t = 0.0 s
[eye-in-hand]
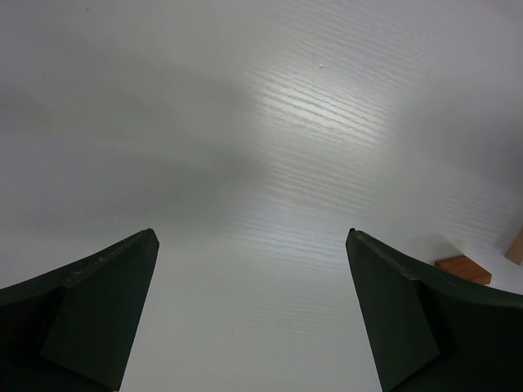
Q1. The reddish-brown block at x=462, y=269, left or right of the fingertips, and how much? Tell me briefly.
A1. 17.0 centimetres right to line up with the reddish-brown block at x=462, y=269.

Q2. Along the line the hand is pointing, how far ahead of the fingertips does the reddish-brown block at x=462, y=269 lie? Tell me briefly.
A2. 3.9 centimetres along the approach axis.

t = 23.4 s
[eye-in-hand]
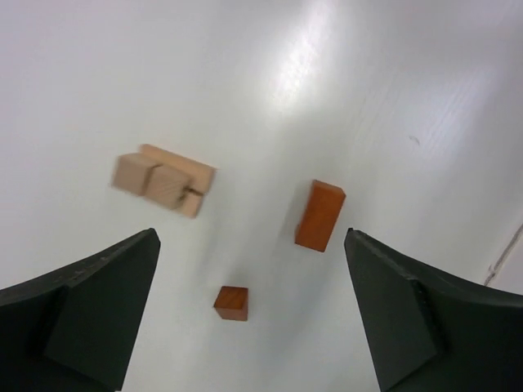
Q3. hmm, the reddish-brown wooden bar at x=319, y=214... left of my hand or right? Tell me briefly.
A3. Right, I think.

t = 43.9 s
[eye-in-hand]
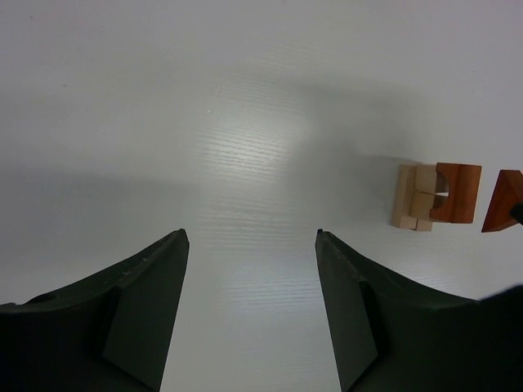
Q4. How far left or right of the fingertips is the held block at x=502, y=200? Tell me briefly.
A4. Probably 21.2 centimetres right.

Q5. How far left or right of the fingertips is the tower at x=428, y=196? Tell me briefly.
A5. 18.6 centimetres right, more or less.

